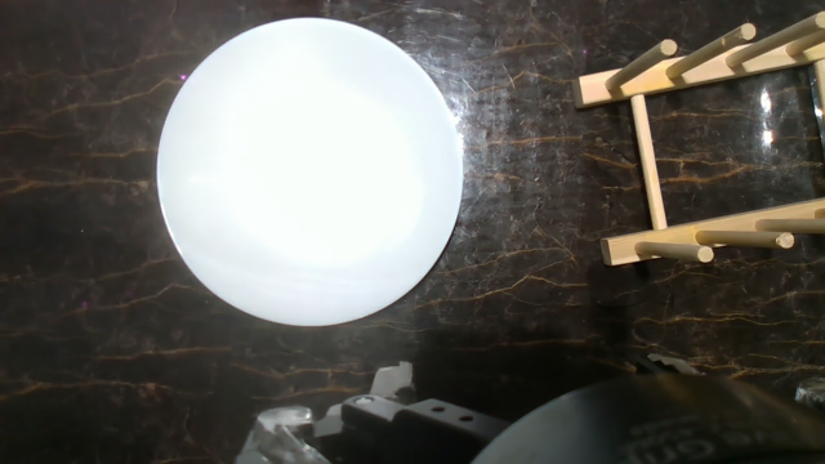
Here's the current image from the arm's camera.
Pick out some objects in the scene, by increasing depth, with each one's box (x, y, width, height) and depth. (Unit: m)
- wooden dish rack: [574, 12, 251, 254]; 0.397 m
- white plate: [157, 18, 306, 308]; 0.416 m

